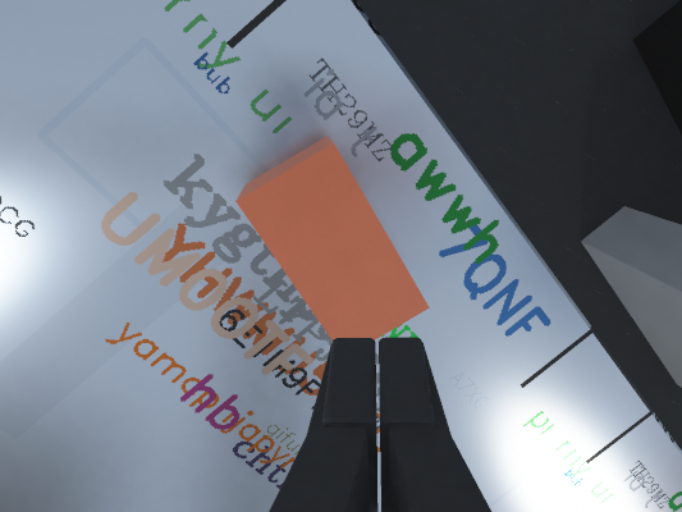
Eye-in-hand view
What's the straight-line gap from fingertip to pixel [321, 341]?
approximately 12.2cm
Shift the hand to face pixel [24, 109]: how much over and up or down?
left: 13.1cm; up: 4.0cm
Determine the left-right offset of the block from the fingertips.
left: 1.6cm
